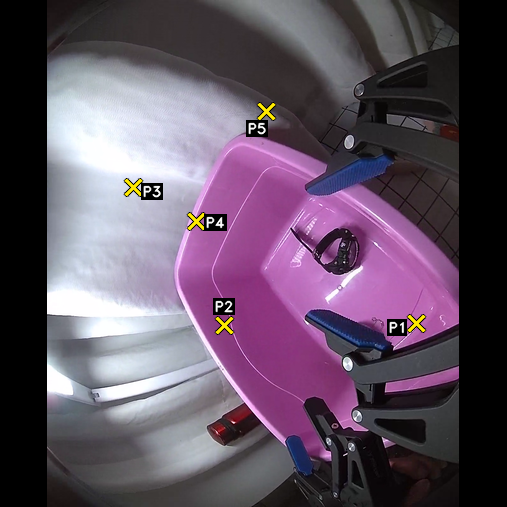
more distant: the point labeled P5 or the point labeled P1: the point labeled P1
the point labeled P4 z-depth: 25.4 cm
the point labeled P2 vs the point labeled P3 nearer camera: the point labeled P3
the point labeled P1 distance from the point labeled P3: 46.0 cm
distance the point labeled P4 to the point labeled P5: 16.7 cm
